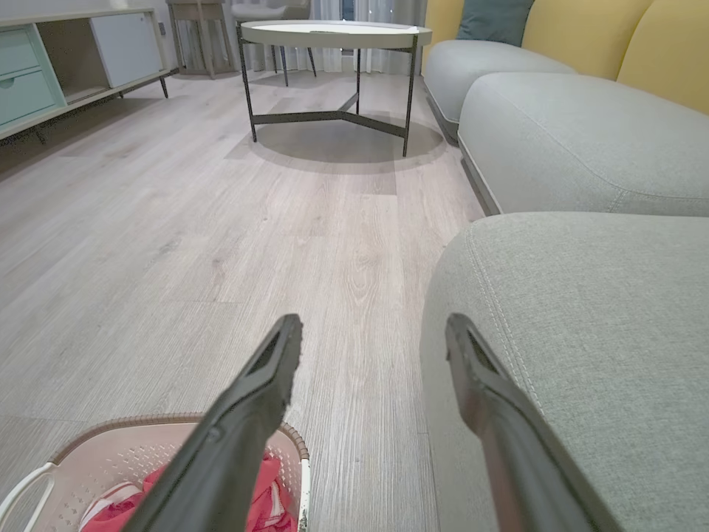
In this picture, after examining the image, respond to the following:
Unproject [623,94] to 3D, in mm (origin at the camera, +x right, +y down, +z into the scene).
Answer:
(740, -473, 956)

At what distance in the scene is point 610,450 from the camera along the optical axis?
0.224 metres

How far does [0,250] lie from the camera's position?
1.037m

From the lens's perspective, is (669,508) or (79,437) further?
(79,437)

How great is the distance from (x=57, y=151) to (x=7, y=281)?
1071 mm

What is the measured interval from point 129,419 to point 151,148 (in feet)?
5.164

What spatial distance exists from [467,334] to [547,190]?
0.728 meters

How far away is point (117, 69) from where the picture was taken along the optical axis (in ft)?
6.415

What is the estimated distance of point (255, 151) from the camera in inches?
65.13

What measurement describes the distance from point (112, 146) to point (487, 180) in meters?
1.673

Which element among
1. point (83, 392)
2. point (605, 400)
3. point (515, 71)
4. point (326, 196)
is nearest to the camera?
point (605, 400)

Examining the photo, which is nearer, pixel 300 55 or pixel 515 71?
pixel 515 71

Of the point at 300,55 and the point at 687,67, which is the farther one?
the point at 300,55

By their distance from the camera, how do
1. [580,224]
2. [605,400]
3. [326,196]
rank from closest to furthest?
1. [605,400]
2. [580,224]
3. [326,196]

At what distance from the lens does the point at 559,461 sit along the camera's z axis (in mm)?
61

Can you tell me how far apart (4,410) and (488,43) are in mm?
2595

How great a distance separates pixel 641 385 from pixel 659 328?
2.63 inches

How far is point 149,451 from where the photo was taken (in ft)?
1.577

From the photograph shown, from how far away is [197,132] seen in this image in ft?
6.205

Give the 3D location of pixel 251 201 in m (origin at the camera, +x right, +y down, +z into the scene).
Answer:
(-0.348, -0.219, 1.254)

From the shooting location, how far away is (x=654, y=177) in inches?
21.74

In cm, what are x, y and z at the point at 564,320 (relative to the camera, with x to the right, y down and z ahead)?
(18.0, 4.7, 30.4)

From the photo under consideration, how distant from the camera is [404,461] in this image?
54.5cm
